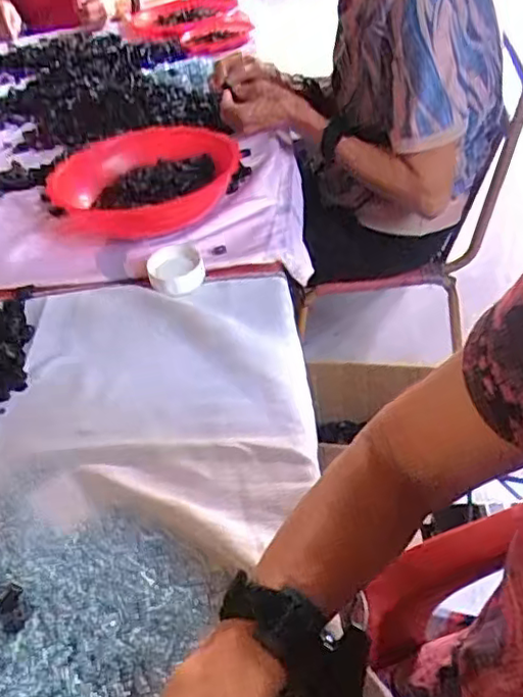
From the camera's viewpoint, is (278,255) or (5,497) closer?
(5,497)

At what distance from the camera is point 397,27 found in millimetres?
901

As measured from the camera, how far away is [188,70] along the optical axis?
51.63 inches

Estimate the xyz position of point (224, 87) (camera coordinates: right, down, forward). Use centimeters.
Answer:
(-6.2, -43.6, 110.6)

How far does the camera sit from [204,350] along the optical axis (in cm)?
64.2

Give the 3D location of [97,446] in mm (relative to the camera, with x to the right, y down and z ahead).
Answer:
(-141, 84, 561)

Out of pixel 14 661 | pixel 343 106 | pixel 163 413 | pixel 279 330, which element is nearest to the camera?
pixel 14 661

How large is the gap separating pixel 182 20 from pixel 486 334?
4.928 ft

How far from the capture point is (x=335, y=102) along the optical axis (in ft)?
3.640

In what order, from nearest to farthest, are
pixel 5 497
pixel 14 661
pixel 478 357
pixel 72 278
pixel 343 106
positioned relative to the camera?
1. pixel 478 357
2. pixel 14 661
3. pixel 5 497
4. pixel 72 278
5. pixel 343 106

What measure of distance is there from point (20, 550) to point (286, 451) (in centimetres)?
21.7

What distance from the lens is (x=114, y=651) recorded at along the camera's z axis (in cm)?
40.7

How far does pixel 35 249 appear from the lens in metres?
0.837

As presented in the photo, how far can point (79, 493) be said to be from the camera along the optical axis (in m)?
0.527

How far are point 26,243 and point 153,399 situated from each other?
37.0 cm

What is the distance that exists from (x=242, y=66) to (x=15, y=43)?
59.4 cm

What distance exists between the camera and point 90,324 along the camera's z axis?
27.83 inches

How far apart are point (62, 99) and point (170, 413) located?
0.804 metres

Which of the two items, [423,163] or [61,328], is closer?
[61,328]

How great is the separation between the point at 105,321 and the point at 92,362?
0.058m

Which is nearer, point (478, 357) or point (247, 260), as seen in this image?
point (478, 357)

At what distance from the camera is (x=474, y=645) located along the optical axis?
372 millimetres

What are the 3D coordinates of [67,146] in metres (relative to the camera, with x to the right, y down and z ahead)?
(-0.307, -0.321, 1.052)
